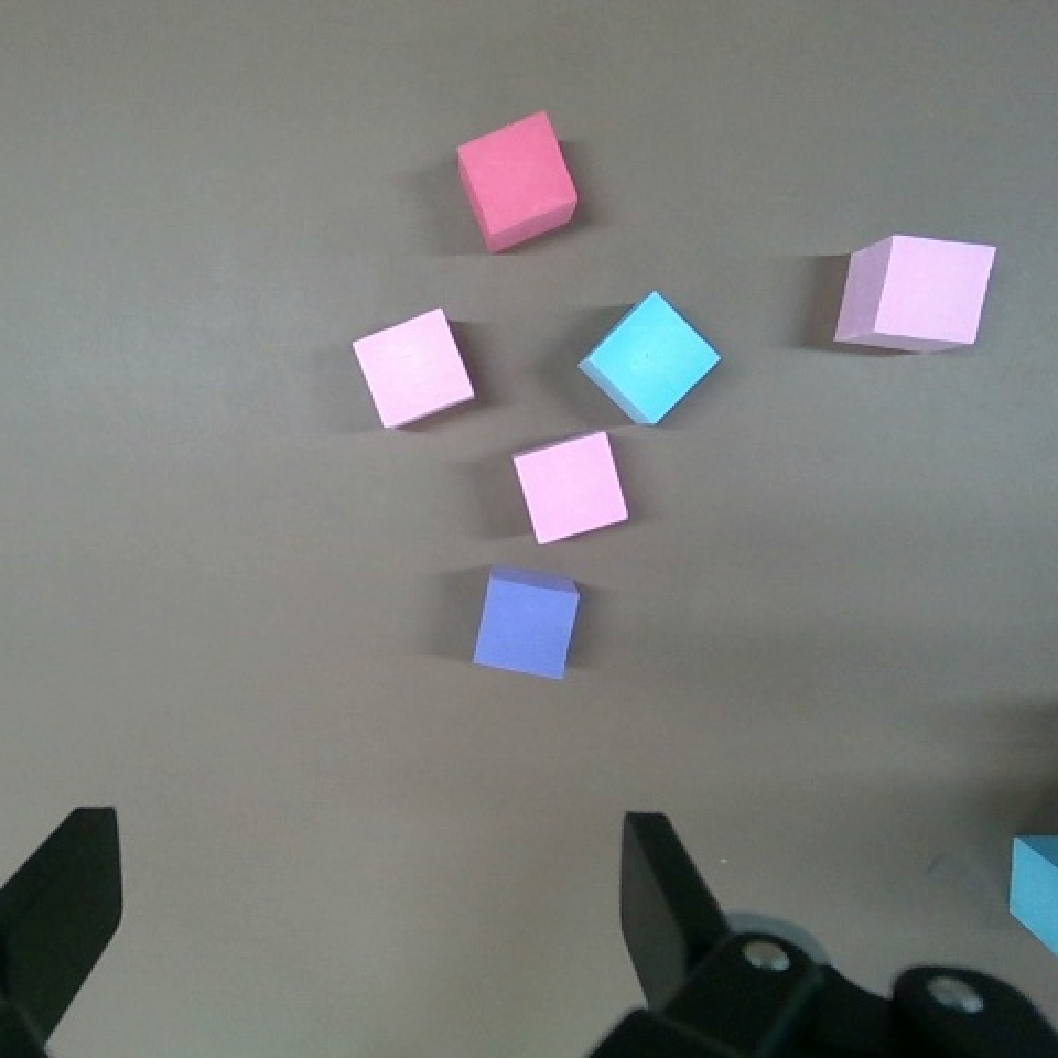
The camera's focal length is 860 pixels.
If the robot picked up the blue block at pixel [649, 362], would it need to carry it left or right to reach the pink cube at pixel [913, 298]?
right

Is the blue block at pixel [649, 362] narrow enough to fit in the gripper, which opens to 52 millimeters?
no

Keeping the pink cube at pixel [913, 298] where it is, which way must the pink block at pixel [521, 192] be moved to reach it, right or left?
right

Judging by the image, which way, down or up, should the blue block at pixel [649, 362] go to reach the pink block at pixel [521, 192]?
up

